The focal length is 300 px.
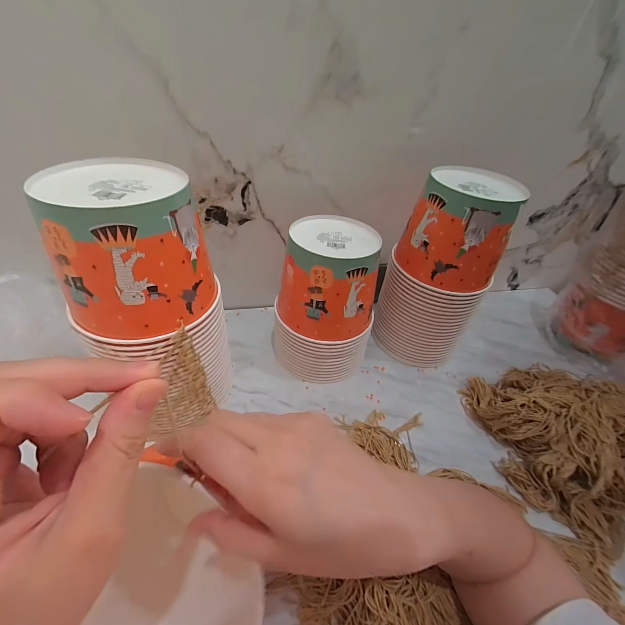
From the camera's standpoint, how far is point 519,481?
400mm

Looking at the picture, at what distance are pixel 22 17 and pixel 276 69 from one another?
27.5cm

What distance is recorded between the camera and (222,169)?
45.6cm

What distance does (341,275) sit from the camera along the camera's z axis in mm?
388

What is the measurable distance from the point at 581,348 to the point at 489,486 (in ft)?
1.231

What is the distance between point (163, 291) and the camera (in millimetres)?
294

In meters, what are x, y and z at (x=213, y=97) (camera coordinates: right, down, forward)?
(-0.131, -0.283, 0.398)

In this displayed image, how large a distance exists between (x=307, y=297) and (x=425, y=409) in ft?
0.868

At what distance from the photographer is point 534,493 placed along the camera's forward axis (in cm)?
38.8

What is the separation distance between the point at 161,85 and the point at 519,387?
0.678m

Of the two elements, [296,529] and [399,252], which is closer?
[296,529]

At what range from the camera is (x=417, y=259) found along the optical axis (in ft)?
1.468

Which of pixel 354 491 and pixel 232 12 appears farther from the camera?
pixel 232 12

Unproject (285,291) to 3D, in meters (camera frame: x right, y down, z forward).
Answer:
(-0.039, -0.030, 0.441)

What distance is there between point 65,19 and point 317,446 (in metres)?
0.514

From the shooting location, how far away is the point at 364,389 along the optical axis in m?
0.505

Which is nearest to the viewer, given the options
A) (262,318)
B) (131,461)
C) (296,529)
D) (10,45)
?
(131,461)

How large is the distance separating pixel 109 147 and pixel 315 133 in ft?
0.948

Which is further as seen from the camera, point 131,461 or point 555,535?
point 555,535

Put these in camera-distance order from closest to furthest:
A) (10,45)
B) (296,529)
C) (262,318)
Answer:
(296,529)
(10,45)
(262,318)

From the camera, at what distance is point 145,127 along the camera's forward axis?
1.338ft

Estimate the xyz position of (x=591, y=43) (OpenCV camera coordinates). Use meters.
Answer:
(0.412, -0.397, 0.446)

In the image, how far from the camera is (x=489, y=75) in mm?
444
